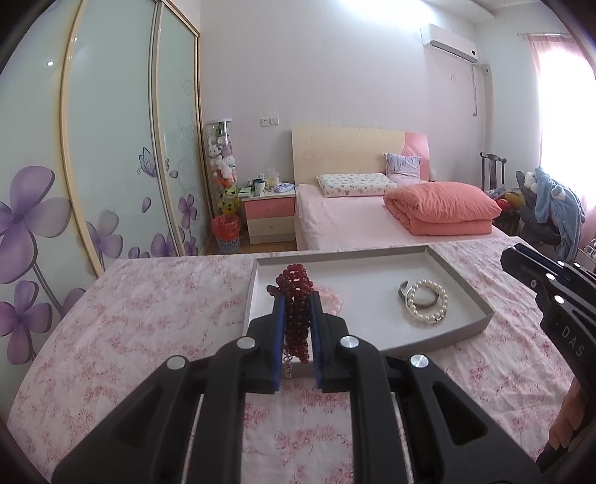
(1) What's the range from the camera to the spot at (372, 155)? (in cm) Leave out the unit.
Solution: 209.0
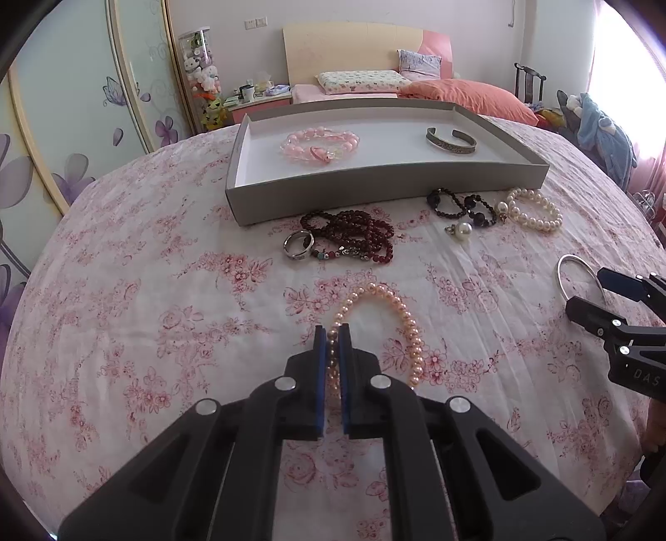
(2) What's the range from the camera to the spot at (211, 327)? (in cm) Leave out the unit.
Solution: 13.5
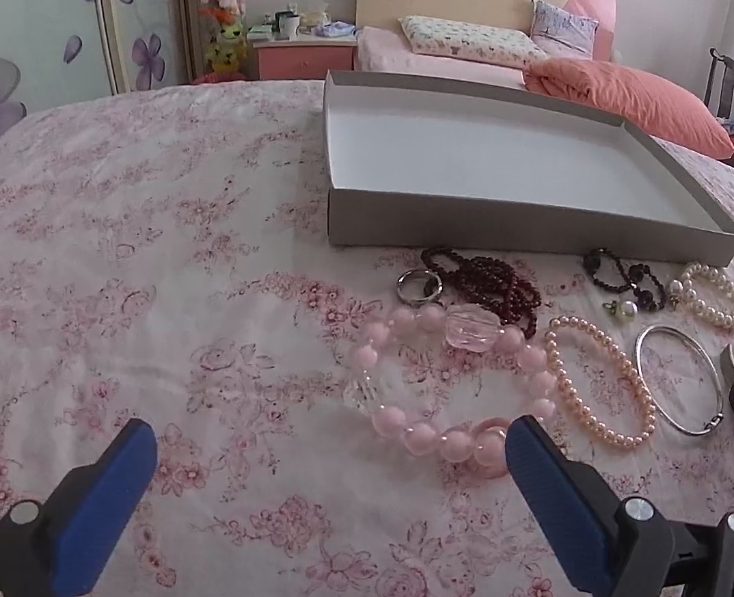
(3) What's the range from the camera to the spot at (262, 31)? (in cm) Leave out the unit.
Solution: 165.9
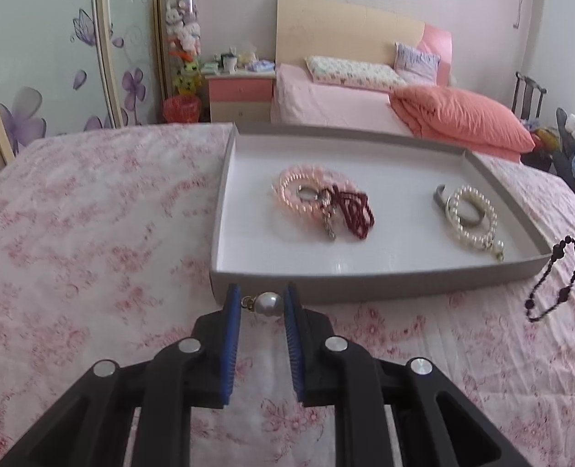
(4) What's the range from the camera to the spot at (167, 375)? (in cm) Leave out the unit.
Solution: 6.0
